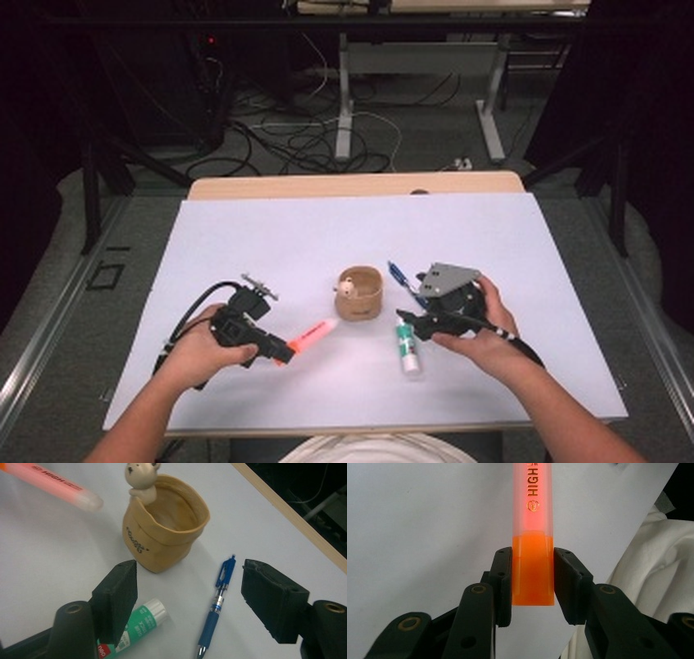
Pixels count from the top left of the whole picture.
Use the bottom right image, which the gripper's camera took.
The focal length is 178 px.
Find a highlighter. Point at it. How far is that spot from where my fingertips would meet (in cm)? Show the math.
Where the fingertips would meet: at (536, 564), depth ≈ 11.2 cm
Highlighter: at (533, 524), depth ≈ 9.1 cm
Forward = object depth - fingertip depth = 9.1 - 11.2 = -2.1 cm
Right of the fingertips ≈ -0.3 cm
Down from the fingertips ≈ -2.1 cm
Straight-line distance = sqrt(forward^2 + right^2 + down^2) = sqrt((-2.1)^2 + (-0.3)^2 + (-2.1)^2) = 3.0 cm
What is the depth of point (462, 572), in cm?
14.1
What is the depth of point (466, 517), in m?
0.146
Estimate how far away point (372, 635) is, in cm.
11.7
